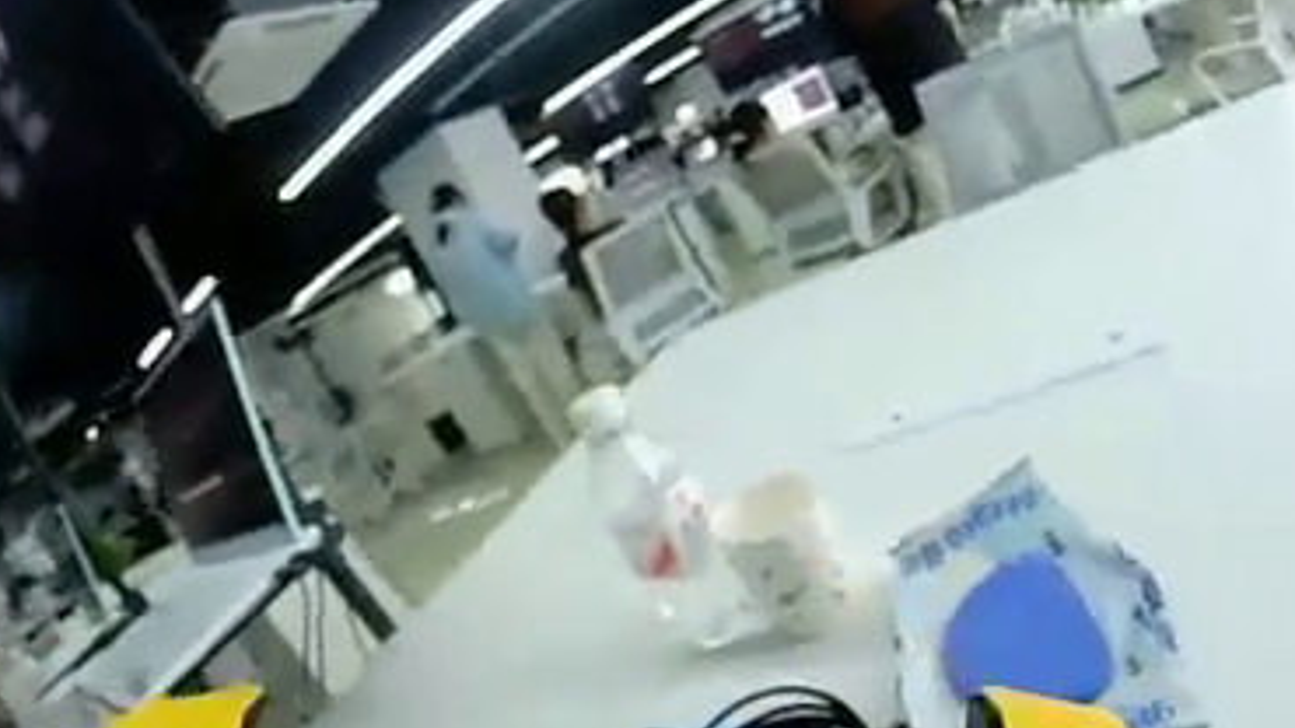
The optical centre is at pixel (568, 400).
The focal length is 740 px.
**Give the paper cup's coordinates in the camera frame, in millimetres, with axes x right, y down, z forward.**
(90, 92, 377)

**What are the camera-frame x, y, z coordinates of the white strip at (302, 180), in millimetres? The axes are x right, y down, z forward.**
(-2314, -1416, 5157)

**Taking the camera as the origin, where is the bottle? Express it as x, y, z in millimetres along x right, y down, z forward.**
(26, 80, 419)

